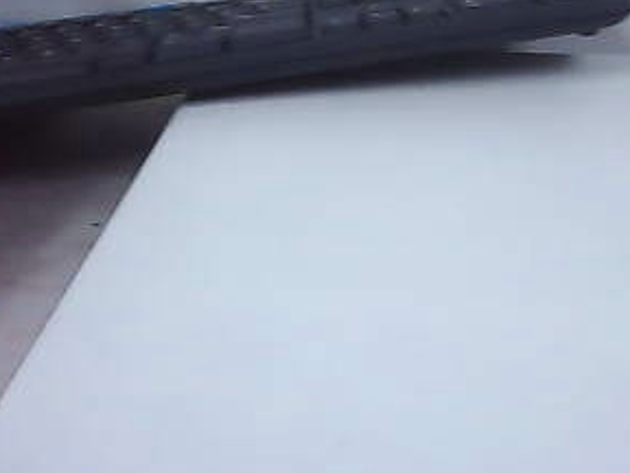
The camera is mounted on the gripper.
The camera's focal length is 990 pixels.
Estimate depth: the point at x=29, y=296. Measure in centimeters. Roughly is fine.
39
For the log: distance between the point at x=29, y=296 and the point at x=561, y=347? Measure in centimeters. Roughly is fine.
21
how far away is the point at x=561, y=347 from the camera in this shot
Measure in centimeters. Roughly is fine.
30
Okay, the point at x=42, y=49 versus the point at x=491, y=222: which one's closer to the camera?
point at x=491, y=222
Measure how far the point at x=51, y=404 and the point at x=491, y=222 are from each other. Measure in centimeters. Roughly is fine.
16
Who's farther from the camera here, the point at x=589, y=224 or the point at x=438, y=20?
point at x=438, y=20
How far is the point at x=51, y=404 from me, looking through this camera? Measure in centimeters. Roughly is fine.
29
